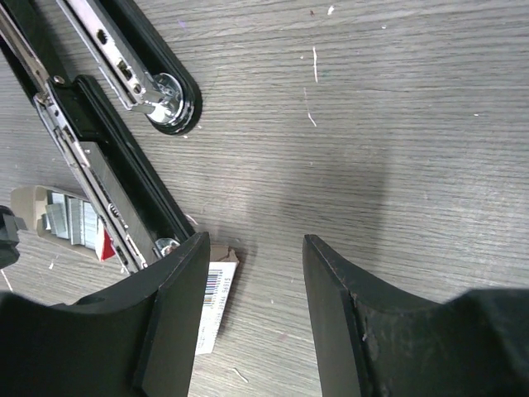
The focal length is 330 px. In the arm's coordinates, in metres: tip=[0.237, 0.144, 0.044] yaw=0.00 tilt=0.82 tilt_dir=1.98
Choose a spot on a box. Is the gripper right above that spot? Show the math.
Box: at (223, 265)
Going straight down, the gripper lands at: (281, 226)
Gap right in the picture ≈ -0.027 m
Gap up in the picture ≈ -0.021 m
Picture right, in the arm's axes = (cos(yaw), sin(yaw)) = (cos(0.00), sin(0.00)) = (1.000, 0.000)
Picture up, in the arm's axes = (-sin(yaw), cos(yaw)) = (0.000, 1.000)
Move = gap right * picture right + gap up * picture up = -0.027 * (1.000, 0.000) + (-0.021) * (0.000, 1.000) = (-0.027, -0.021) m
New position = tip + move = (0.237, 0.144) + (-0.027, -0.021) = (0.210, 0.123) m
Length of the move = sqrt((-0.027)^2 + (-0.021)^2) = 0.034 m
Lined up (within 0.02 m)? 0.034 >= 0.02, so no
